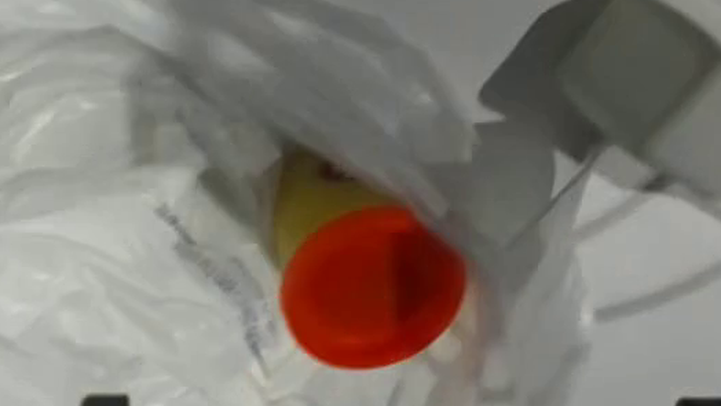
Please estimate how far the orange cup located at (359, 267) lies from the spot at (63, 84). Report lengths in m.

0.094 m

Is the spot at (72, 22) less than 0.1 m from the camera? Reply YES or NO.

NO

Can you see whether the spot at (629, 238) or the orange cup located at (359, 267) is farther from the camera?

the spot at (629, 238)

